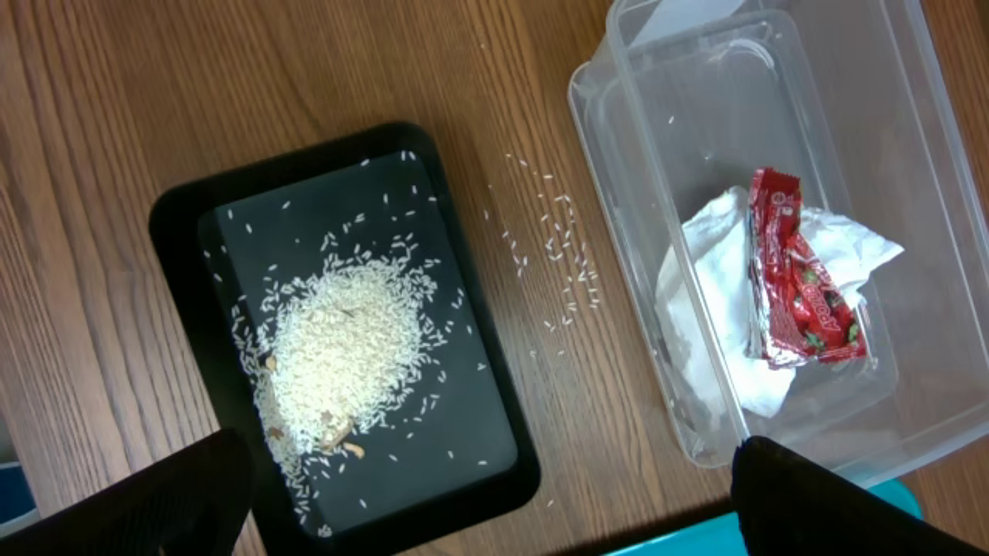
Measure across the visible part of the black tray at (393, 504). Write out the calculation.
Physical span: about 19.2 cm
Edge pixels: (208, 395), (484, 304)
Span in the image = sqrt((484 - 208)^2 + (395 - 304)^2) = 291 px
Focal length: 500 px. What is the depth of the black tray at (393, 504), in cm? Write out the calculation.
Depth = focal length * physical span / span in the image = 500 * 19.2 / 291 = 33.0 cm
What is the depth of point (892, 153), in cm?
33.7
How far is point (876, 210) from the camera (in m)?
0.36
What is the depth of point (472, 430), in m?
0.37
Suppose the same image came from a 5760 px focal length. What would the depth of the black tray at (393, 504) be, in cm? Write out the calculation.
Depth = focal length * physical span / span in the image = 5760 * 19.2 / 291 = 380.0 cm
